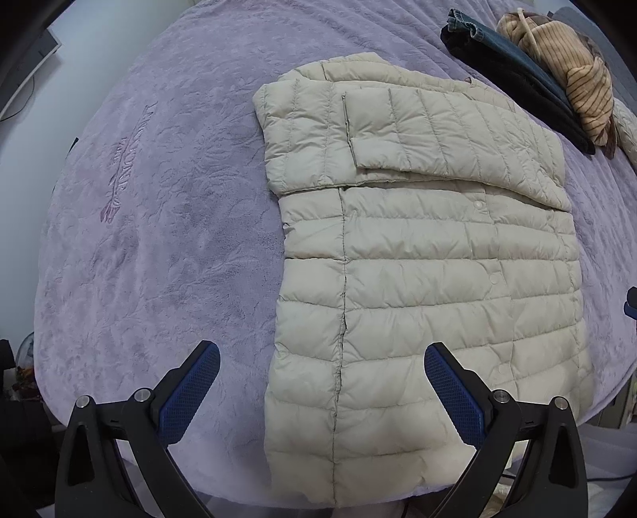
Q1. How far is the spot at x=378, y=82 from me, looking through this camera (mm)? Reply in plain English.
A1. The estimated depth of the spot at x=378, y=82 from the camera is 252 mm.

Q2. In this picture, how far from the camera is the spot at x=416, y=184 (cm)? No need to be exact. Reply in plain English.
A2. Looking through the camera, the spot at x=416, y=184 is about 23 cm away.

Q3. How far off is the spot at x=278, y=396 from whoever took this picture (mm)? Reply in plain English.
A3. The camera sees the spot at x=278, y=396 at a depth of 178 mm.

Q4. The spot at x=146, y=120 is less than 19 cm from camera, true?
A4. Nope

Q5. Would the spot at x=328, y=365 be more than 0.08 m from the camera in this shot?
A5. Yep

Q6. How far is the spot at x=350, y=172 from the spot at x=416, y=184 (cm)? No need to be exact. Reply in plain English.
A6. From the spot at x=350, y=172 to the spot at x=416, y=184 it is 7 cm.

